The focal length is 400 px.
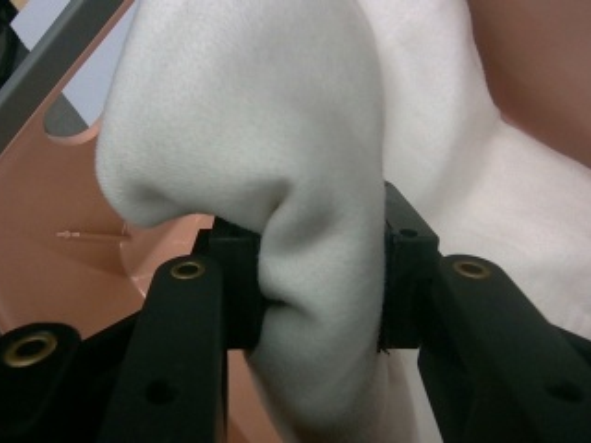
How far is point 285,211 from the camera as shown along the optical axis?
0.256 ft

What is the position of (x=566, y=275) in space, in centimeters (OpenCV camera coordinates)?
(10.1, 2.0, 15.3)

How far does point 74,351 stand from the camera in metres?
0.059

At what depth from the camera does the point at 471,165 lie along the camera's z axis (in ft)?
0.528

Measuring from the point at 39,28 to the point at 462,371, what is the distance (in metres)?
0.295

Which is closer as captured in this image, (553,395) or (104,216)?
(553,395)

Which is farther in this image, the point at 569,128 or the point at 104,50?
the point at 104,50

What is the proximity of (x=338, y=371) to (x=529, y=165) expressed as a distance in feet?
0.414

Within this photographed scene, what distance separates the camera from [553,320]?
15.3cm

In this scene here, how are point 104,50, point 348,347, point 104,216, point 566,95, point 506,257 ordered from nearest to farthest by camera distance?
point 348,347, point 566,95, point 506,257, point 104,216, point 104,50

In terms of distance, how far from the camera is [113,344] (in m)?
0.070

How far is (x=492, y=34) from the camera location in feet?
0.465

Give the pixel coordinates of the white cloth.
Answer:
[301, 185]

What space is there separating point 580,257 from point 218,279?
143mm

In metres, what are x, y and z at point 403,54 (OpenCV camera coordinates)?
(0.039, -0.061, 0.147)

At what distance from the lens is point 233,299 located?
8.7 centimetres

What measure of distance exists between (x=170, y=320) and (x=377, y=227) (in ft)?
0.142

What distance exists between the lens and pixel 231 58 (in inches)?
2.93
